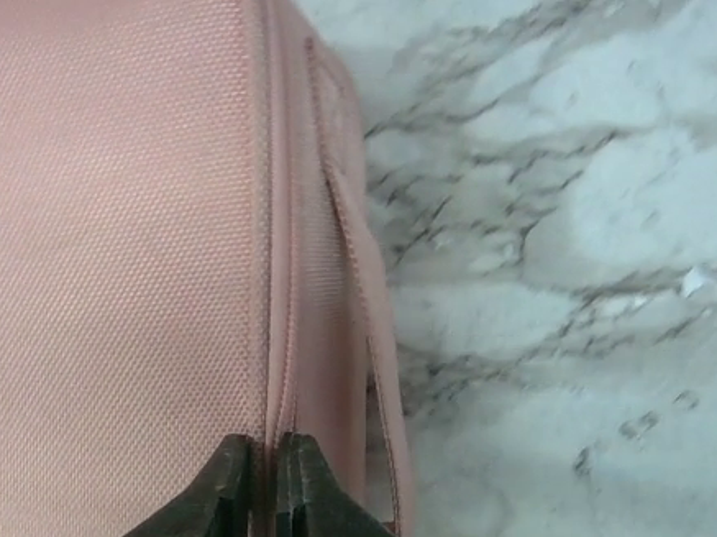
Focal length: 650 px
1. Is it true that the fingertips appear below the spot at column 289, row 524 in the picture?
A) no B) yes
A)
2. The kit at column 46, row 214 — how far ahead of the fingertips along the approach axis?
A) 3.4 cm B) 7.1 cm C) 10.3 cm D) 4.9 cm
D)
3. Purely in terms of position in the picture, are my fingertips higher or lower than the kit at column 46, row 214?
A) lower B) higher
A)
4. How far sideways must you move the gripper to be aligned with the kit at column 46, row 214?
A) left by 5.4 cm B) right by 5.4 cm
A)
